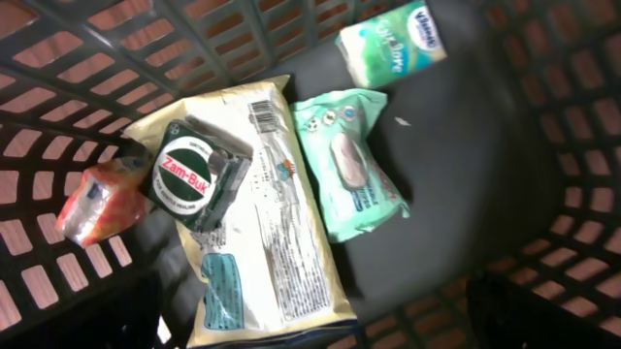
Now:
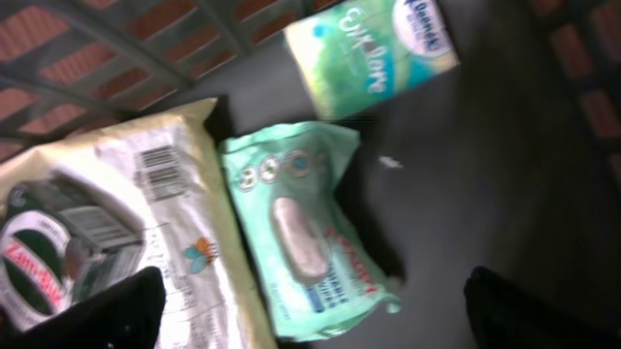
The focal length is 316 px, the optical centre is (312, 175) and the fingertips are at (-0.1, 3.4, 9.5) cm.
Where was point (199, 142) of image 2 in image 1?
[282, 100]
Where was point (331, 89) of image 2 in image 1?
[369, 68]
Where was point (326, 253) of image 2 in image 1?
[365, 170]
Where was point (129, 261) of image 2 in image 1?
[245, 169]
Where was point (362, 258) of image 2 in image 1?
[386, 178]
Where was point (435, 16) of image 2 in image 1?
[432, 27]
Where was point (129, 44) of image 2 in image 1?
[262, 32]
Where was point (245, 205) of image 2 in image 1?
[309, 143]
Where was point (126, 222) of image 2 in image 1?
[238, 147]
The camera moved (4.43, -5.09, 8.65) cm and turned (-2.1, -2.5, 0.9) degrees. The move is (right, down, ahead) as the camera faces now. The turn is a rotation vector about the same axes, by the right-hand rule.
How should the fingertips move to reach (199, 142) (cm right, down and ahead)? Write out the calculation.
In image 1: (282, 100)
Lens distortion: small
Corrected for the turn = (282, 100) rotated by (2.1, 2.5, -0.9) degrees = (294, 88)
Parallax in x = 294 - 199 = 95 px
Pixels from centre = 294 - 312 = -18 px
Depth = (focal length * move right - pixels from centre * move ahead) / parallax = (316 * 4.43 - (-18) * 8.65) / 95 = (1399.88 - (-155.7)) / 95 = 1555.58 / 95 = 16.4 cm
Right of the camera = (x - centre x) * depth / focal length = (199 - 312) * 16.4 / 316 = -5.9 cm
Down from the camera = (y - centre y) * depth / focal length = (142 - 175) * 16.4 / 316 = -1.7 cm
From the fingertips = (right, down, depth) - fingertips = (-5.9, -1.7, 16.4) - (-0.1, 3.4, 9.5) = (-5.8, -5.1, 6.9) cm
Between the fingers? no
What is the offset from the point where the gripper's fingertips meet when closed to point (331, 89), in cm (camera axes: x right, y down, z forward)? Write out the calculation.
In image 1: (369, 68)
Lens distortion: small
Corrected for the turn = (369, 68) rotated by (2.1, 2.5, -0.9) degrees = (382, 53)
Parallax in x = 382 - 331 = 51 px
Pixels from centre = 382 - 312 = 70 px
Depth = (focal length * move right - pixels from centre * move ahead) / parallax = (316 * 4.43 - 70 * 8.65) / 51 = (1399.88 - 605.5) / 51 = 794.38 / 51 = 15.6 cm
Right of the camera = (x - centre x) * depth / focal length = (331 - 312) * 15.6 / 316 = 0.9 cm
Down from the camera = (y - centre y) * depth / focal length = (89 - 175) * 15.6 / 316 = -4.2 cm
From the fingertips = (right, down, depth) - fingertips = (0.9, -4.2, 15.6) - (-0.1, 3.4, 9.5) = (1.0, -7.6, 6.1) cm
Between the fingers? no
